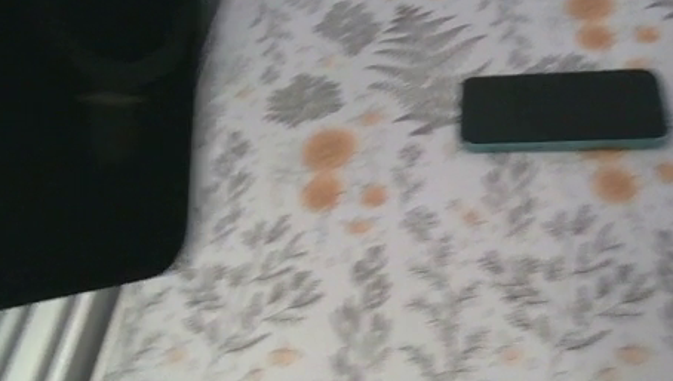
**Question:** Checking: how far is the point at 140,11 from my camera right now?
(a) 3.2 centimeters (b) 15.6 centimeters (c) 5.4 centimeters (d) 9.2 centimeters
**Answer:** b

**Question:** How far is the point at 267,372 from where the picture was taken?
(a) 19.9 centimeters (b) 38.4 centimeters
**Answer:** b

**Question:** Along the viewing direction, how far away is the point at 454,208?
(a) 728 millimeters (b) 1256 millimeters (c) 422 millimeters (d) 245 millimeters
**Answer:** c

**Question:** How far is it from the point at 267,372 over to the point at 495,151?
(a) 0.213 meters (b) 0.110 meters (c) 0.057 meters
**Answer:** a

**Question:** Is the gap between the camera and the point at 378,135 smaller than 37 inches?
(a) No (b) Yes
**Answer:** b

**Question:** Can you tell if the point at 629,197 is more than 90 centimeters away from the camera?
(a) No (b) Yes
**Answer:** a

